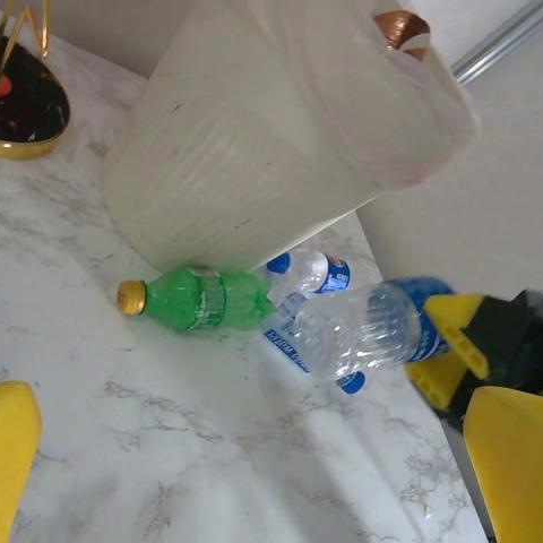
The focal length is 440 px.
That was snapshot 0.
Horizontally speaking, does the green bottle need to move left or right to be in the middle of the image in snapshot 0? right
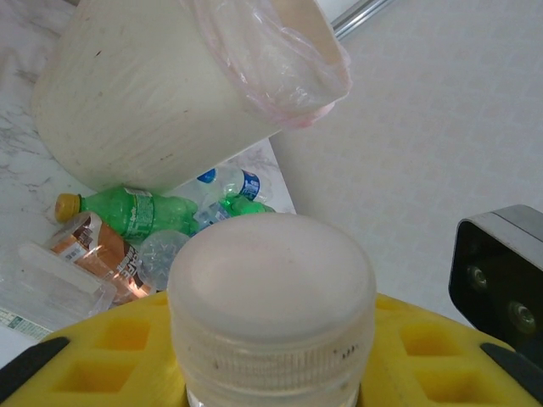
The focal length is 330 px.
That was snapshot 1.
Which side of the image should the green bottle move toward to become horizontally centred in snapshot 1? right
